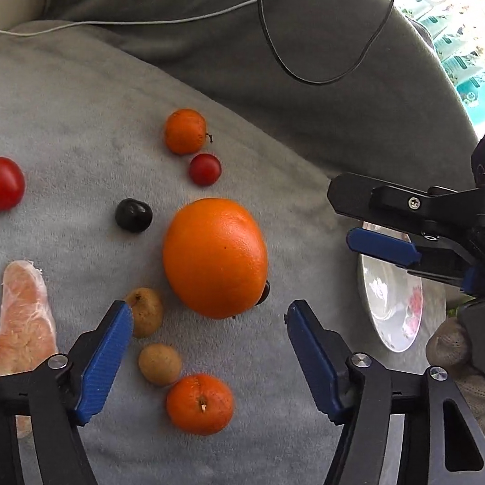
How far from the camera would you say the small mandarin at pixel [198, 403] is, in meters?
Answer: 0.138 meters
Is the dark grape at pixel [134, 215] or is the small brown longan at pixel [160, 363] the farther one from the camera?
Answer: the dark grape
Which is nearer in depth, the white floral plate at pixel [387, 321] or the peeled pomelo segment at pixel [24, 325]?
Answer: the peeled pomelo segment
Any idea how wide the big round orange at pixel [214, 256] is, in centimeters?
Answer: 6.1 centimeters
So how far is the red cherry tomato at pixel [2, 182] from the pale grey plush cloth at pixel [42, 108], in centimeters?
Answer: 7.7 centimeters
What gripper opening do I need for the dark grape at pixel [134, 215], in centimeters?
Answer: 2.4 centimeters
